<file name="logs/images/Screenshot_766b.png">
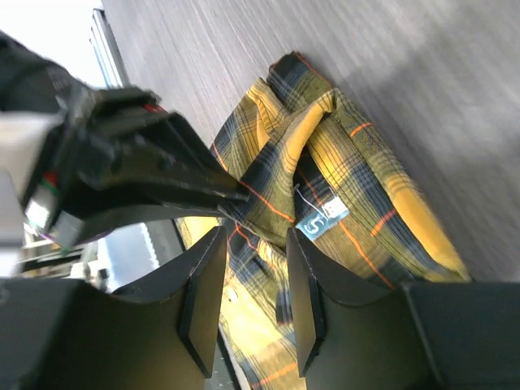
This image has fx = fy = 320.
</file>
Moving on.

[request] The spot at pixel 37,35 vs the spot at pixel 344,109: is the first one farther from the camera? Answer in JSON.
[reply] {"estimate": true}
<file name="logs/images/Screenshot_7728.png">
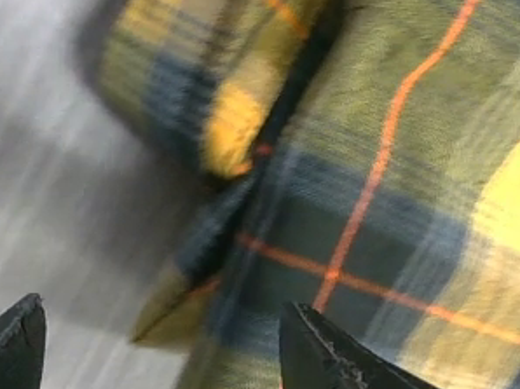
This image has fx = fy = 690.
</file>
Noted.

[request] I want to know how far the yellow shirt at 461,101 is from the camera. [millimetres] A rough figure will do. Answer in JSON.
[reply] {"estimate_mm": 175}
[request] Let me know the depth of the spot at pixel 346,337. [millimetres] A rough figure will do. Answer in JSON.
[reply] {"estimate_mm": 121}
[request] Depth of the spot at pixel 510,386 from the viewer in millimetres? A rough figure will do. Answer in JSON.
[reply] {"estimate_mm": 221}
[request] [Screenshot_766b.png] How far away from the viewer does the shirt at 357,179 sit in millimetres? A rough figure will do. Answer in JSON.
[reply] {"estimate_mm": 193}
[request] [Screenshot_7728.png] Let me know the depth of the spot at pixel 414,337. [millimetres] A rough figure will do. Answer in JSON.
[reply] {"estimate_mm": 194}
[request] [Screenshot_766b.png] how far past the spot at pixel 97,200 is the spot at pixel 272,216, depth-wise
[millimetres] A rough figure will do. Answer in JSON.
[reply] {"estimate_mm": 66}
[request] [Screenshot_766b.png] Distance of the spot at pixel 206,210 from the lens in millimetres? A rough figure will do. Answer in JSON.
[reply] {"estimate_mm": 222}
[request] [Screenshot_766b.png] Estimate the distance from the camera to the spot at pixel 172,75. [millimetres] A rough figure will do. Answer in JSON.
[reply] {"estimate_mm": 425}
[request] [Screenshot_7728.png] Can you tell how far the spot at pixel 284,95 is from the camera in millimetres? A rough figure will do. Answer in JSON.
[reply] {"estimate_mm": 167}
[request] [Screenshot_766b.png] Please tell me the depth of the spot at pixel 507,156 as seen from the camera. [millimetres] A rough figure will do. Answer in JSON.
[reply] {"estimate_mm": 162}
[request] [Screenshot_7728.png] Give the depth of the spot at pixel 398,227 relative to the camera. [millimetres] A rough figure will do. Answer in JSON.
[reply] {"estimate_mm": 179}
